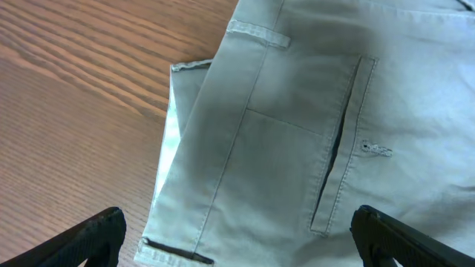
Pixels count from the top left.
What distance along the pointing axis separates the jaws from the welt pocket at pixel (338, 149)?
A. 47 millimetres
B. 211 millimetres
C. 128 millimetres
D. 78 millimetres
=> D. 78 millimetres
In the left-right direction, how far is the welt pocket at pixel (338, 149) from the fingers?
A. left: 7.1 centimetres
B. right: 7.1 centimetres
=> B. right: 7.1 centimetres
